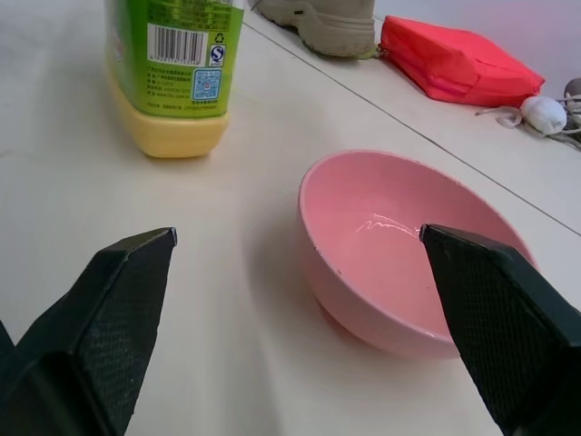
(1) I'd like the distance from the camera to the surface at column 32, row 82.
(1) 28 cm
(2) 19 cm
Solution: 1
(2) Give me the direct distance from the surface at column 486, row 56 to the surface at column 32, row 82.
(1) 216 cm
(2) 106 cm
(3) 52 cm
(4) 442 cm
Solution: 3
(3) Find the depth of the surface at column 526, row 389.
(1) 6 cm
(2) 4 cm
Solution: 1
